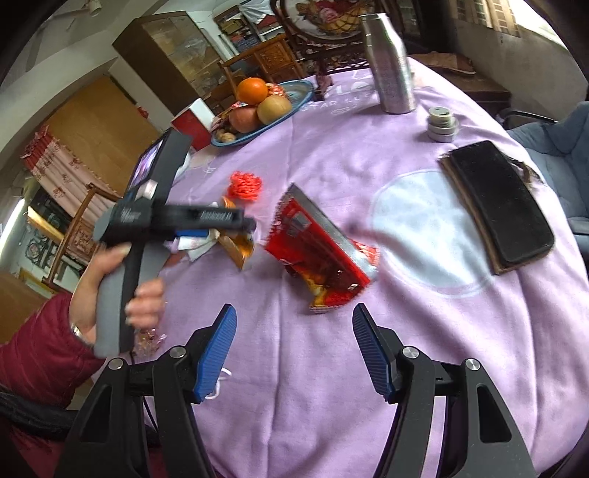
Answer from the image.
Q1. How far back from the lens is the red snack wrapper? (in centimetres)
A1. 20.5

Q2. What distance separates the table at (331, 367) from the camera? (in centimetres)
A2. 18.0

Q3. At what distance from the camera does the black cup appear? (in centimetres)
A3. No black cup in this image.

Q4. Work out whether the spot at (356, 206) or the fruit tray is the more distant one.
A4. fruit tray

